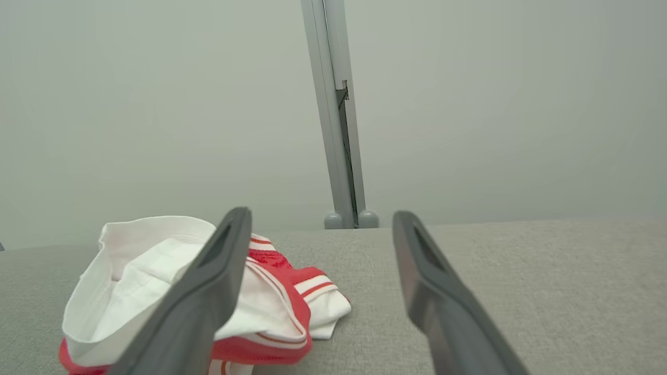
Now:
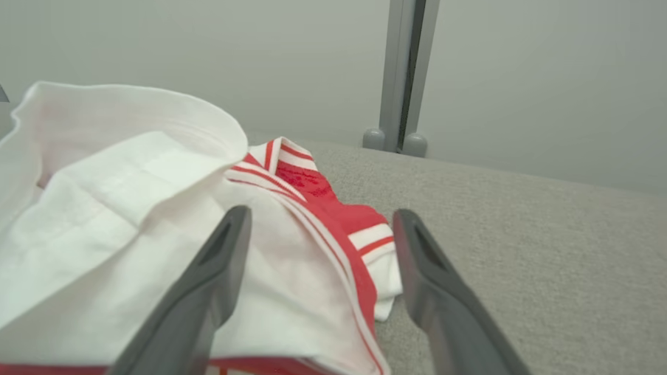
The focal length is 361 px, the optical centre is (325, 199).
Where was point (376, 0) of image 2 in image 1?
[309, 119]
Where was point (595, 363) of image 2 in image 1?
hidden
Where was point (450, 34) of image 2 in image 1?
[370, 133]
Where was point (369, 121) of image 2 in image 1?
[326, 208]
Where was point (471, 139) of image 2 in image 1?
[409, 207]
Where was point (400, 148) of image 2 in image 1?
[356, 224]
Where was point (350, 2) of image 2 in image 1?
[290, 124]
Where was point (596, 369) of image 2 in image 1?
hidden
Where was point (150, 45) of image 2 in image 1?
[135, 181]
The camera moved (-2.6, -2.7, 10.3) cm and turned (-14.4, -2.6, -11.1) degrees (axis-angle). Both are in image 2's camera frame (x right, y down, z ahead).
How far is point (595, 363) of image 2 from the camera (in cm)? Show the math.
Match in image 1: hidden, so can't triangulate
Depth ≈ 16.5 cm
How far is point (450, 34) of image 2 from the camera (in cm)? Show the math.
Match in image 1: (370, 133)
Lens distortion: small
With the camera's turn undone = (370, 133) rotated by (14.4, 2.6, 11.1) degrees = (413, 45)
Disparity in x = 413 - 450 = -37 px
Pixels from centre = 413 - 325 = 88 px
Depth = (focal length × move right - pixels from centre × move ahead) / disparity = (361 × (-2.6) - 88 × 10.3) / (-37) = (-938.6 - 906.4) / (-37) = -1845 / (-37) = 49.9 cm
